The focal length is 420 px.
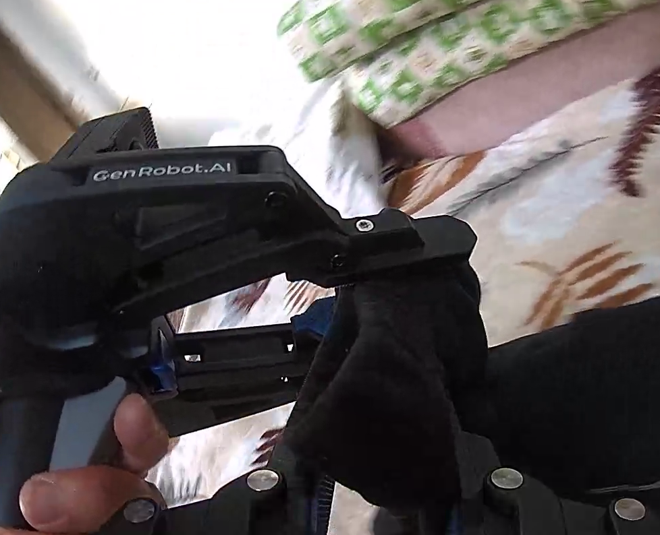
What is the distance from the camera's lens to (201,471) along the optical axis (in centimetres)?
39.7

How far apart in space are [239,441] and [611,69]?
567 mm

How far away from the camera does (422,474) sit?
0.275 ft

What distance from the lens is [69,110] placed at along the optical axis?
3.470ft

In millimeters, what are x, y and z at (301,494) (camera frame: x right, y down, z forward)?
(-7, 48, 80)

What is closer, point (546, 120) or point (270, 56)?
point (546, 120)

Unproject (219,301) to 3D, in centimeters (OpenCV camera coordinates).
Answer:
(-20.5, 6.1, 75.1)

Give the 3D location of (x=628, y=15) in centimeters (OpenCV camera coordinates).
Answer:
(30.5, -28.2, 29.6)

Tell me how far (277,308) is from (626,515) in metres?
0.529

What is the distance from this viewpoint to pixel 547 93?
40.8 centimetres

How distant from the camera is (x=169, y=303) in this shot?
101 millimetres

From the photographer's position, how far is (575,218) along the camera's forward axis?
0.940ft

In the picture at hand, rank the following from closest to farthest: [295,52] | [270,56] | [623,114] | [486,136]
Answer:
1. [623,114]
2. [295,52]
3. [486,136]
4. [270,56]

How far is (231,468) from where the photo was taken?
36.2 centimetres

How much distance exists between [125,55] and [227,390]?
3.998 ft

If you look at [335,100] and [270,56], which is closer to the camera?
[335,100]

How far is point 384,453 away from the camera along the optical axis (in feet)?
0.282

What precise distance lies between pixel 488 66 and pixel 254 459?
0.462 m

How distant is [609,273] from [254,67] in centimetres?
91.0

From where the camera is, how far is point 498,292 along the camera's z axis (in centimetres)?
29.8

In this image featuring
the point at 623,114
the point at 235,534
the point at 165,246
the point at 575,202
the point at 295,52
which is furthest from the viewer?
the point at 295,52

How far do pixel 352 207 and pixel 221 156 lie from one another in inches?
17.16

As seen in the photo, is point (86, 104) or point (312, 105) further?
point (86, 104)
